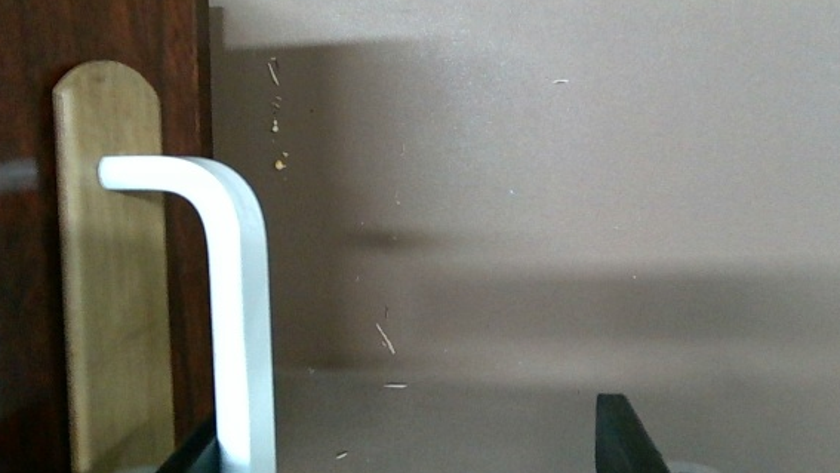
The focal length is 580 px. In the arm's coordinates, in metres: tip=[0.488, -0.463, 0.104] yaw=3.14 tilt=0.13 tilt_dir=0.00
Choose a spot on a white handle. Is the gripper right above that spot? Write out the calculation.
White handle: at (217, 192)
Where the gripper would land: (473, 300)
Gap right in the picture ~ -0.034 m
Gap up in the picture ~ 0.067 m
Picture right, in the arm's axes = (cos(yaw), sin(yaw)) = (cos(3.14), sin(3.14)) = (-1.000, 0.002)
Picture up, in the arm's axes = (-sin(yaw), cos(yaw)) = (-0.002, -1.000)
Move = gap right * picture right + gap up * picture up = -0.034 * (-1.000, 0.002) + 0.067 * (-0.002, -1.000) = (0.034, -0.067) m
New position = tip + move = (0.488, -0.463) + (0.034, -0.067) = (0.522, -0.530) m
Distance to move = sqrt(0.034**2 + (-0.067)**2) = 0.075 m
Lined up (within 0.02 m)? 0.075 >= 0.02, so no
